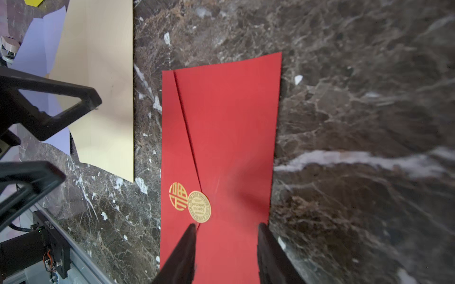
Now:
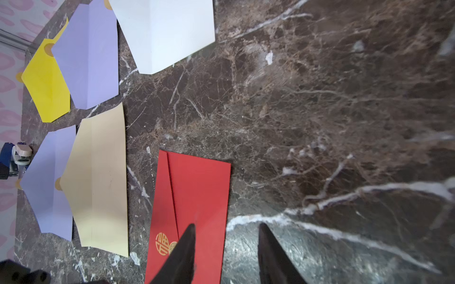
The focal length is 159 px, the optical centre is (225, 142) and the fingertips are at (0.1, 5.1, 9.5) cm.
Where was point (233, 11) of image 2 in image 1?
out of view
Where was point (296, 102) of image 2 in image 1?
out of view
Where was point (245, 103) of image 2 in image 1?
out of view
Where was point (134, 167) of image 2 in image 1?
[144, 67]
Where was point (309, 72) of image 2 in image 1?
out of view
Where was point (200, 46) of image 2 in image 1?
out of view
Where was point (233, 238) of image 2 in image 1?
[298, 184]
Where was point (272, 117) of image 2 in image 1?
out of view
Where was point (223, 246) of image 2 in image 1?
[269, 195]
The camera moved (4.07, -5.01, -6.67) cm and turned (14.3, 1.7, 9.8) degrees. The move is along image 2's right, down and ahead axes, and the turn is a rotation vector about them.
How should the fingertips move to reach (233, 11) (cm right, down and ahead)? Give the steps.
Match in image 1: out of view, so can't triangulate
Depth by eye ≈ 17.8 cm
Right of the camera ≈ 0.8 cm
Down from the camera ≈ -13.6 cm
From the fingertips = (right, down, depth) − fingertips = (0.8, -13.6, 17.8) − (0.1, 5.1, 9.5) = (0.7, -18.7, 8.3) cm
Between the fingers? no
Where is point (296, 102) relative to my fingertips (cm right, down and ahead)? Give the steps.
Match in image 1: out of view, so can't triangulate
Depth by eye ≈ 14.2 cm
Right of the camera ≈ 6.3 cm
Down from the camera ≈ -3.3 cm
From the fingertips = (right, down, depth) − fingertips = (6.3, -3.3, 14.2) − (0.1, 5.1, 9.5) = (6.2, -8.4, 4.7) cm
Between the fingers? no
